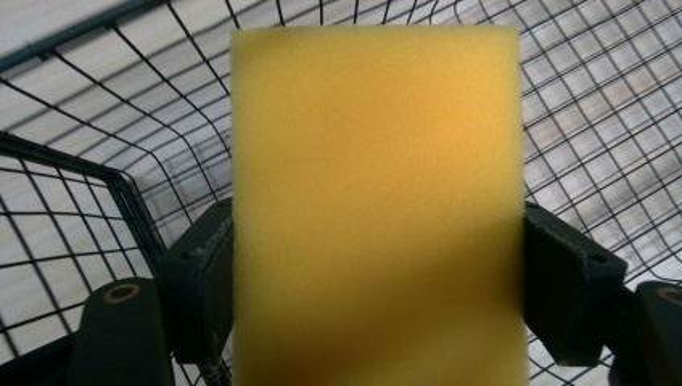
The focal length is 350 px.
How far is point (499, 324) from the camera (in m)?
0.076
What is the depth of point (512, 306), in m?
0.077
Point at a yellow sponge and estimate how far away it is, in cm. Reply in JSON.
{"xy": [378, 200], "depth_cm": 7.3}
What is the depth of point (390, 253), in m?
0.073
